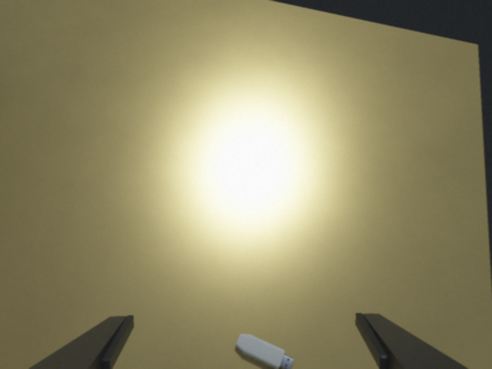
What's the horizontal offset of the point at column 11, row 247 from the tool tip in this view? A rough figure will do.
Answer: 6 inches left.
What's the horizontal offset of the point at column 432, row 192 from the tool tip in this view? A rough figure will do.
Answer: 6 inches right.
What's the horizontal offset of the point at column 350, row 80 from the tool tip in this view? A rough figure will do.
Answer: 4 inches right.
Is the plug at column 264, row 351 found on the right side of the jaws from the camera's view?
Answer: Yes.
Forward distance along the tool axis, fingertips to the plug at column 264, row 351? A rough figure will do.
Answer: 4 inches.
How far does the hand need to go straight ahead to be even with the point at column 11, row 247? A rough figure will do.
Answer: 5 inches.
